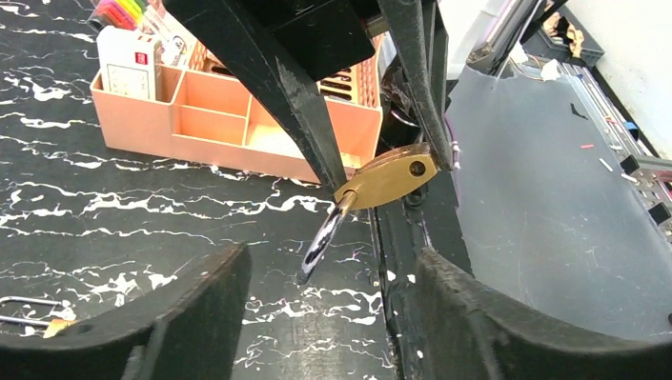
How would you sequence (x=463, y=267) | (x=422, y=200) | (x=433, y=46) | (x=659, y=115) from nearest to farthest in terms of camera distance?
1. (x=433, y=46)
2. (x=463, y=267)
3. (x=422, y=200)
4. (x=659, y=115)

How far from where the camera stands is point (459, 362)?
0.095 metres

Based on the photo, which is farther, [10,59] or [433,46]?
[10,59]

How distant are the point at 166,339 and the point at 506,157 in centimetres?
69.0

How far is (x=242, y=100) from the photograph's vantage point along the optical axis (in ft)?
1.654

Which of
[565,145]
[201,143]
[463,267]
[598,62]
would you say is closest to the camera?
[201,143]

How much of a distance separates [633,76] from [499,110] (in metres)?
2.164

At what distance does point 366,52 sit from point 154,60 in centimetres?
30.4

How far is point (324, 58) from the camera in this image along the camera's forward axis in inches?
8.58

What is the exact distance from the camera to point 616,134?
82.3cm

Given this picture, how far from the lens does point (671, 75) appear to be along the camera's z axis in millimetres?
2156

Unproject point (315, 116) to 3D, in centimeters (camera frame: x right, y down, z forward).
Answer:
(-1.0, -3.6, 20.3)

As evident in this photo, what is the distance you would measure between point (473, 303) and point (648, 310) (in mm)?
640

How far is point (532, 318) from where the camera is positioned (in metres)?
0.082

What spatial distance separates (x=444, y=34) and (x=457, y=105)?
0.553 m

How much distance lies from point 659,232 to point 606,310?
0.233m

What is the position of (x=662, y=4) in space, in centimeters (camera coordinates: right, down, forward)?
(173.4, -98.5, 220.0)

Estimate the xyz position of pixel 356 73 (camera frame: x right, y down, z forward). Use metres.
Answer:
(0.035, -0.194, 0.698)

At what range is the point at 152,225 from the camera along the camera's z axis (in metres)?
0.449

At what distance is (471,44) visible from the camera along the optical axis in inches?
19.15

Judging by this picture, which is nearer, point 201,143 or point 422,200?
point 201,143

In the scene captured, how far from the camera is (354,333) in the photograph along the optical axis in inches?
17.07

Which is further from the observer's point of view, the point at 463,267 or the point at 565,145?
the point at 565,145
